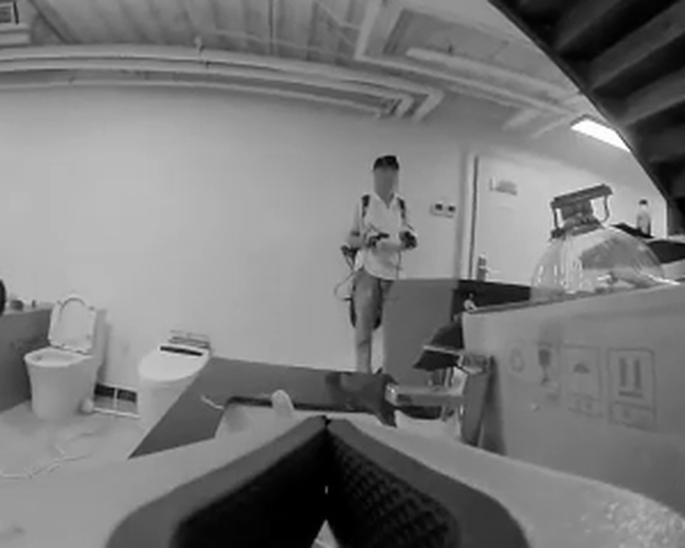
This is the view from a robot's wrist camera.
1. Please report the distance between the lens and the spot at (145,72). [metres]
2.20
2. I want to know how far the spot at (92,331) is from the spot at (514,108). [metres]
3.62
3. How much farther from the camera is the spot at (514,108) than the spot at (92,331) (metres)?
0.42
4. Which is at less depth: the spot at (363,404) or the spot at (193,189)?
spot at (363,404)
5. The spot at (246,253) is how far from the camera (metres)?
2.43
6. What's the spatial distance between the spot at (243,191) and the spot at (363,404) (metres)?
2.06
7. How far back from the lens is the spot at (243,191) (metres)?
2.42
